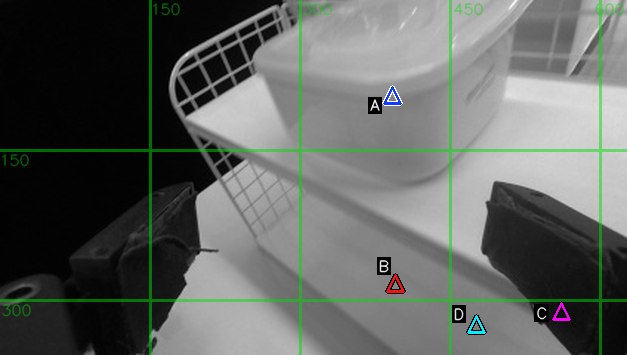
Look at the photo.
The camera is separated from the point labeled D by 27.8 cm.
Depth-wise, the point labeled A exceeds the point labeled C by 5.9 cm.
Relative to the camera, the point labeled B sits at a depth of 32.7 cm.
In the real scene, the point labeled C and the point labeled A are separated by 8.8 cm, point to point.
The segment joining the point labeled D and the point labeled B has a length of 7.9 cm.
